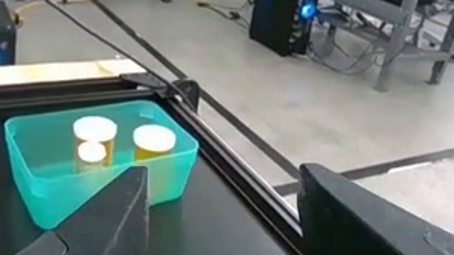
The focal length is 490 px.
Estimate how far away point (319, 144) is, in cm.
244.0
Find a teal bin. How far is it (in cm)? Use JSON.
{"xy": [58, 187], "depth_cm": 45.4}
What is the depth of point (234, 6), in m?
4.539
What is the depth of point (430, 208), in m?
2.070
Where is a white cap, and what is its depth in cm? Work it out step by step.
Position in the image: (154, 138)
Edge pixels: (133, 139), (175, 139)
Size in pixels = 175 − 133 = 42 px
Real size ≈ 4.6 cm
Depth = focal length × real size / size in pixels = 490 × 4.6 / 42 = 53.7 cm
